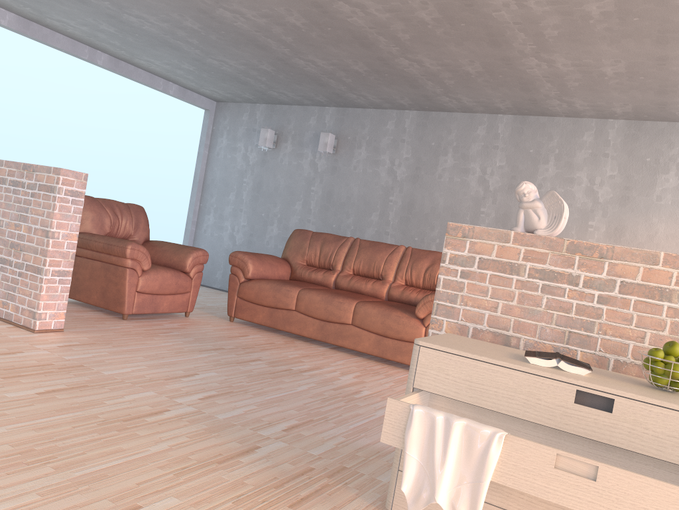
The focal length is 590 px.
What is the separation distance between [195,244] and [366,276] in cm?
328

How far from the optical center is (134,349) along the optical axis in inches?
147

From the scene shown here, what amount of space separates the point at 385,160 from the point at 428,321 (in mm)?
2708

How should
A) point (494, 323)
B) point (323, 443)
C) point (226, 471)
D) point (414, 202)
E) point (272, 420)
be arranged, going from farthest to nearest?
point (414, 202), point (272, 420), point (323, 443), point (494, 323), point (226, 471)

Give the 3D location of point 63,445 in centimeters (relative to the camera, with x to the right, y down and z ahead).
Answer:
(-100, 69, 214)

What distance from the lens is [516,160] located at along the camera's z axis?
5.96 metres

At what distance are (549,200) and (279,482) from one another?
4.88 feet

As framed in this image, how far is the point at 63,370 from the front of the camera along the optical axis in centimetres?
304

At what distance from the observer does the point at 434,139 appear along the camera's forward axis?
21.0 ft

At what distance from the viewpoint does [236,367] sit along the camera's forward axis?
3733 mm

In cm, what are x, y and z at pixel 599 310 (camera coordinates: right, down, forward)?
(95, 20, 216)

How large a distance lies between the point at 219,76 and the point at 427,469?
5643mm

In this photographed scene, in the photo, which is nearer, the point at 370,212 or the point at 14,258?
the point at 14,258

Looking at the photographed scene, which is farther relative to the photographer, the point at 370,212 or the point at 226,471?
the point at 370,212

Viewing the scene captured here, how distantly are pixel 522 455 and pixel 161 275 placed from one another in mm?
3813

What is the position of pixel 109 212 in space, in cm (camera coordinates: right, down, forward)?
(-201, -37, 514)

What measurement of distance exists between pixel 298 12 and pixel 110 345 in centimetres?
264

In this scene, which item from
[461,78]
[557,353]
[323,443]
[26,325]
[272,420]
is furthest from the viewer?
[461,78]

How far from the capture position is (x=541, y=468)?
159 centimetres

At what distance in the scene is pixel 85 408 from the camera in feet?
8.35

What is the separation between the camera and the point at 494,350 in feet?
6.81

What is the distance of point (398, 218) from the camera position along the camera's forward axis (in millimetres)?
6544

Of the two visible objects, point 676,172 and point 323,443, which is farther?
point 676,172
